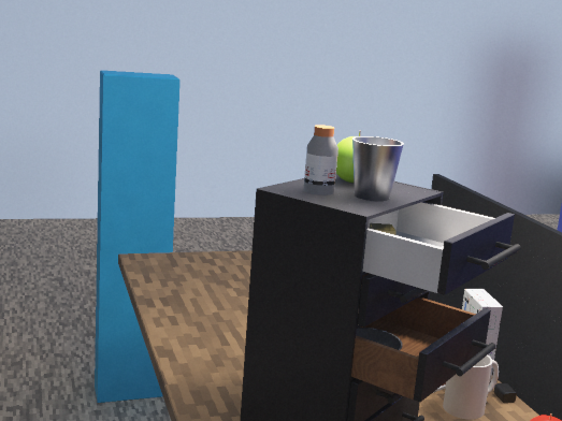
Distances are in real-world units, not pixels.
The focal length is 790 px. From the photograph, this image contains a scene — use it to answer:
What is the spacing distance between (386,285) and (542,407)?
0.929 metres

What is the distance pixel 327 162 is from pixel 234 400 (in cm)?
49.5

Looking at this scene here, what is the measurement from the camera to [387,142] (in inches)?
47.52

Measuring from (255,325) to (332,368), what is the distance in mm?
150

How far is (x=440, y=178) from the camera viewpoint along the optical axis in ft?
7.643

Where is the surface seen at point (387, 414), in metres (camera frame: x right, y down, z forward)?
(0.171, 0.327, 1.250)

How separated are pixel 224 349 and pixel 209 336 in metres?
0.069

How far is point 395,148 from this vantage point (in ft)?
3.769

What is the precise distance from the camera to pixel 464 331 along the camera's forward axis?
116.4cm

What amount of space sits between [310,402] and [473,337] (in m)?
0.271

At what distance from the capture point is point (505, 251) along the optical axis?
1099 mm

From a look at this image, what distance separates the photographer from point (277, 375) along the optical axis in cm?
122.3

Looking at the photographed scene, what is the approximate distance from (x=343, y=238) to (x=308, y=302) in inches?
4.73

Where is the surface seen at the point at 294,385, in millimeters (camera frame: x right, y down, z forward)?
(22, 268, 1205)

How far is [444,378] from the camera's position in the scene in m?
1.137

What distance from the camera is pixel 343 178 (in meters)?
1.270

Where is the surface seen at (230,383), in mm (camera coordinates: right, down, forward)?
(-93, 321, 1465)

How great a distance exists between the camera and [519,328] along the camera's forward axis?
1.942m
